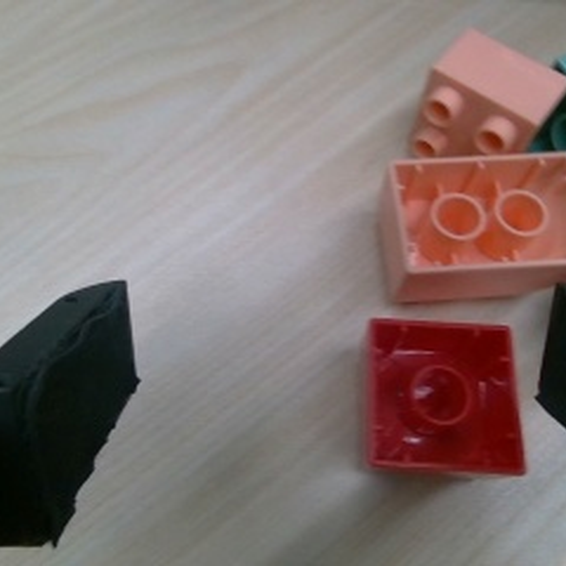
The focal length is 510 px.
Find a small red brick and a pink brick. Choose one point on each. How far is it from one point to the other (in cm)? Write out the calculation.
Small red brick: pixel (446, 392), depth ~ 11.8 cm
Pink brick: pixel (494, 225), depth ~ 12.8 cm
Difference in the image plane ~ 4.2 cm
Depth difference = 12.8 - 11.8 = 1.0 cm
Distance = sqrt(difference in the image plane**2 + depth difference**2) = sqrt(4.2**2 + 1.0**2) = 4.3 cm
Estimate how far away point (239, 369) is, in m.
0.134
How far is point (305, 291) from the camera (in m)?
0.143
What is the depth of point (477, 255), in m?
0.129
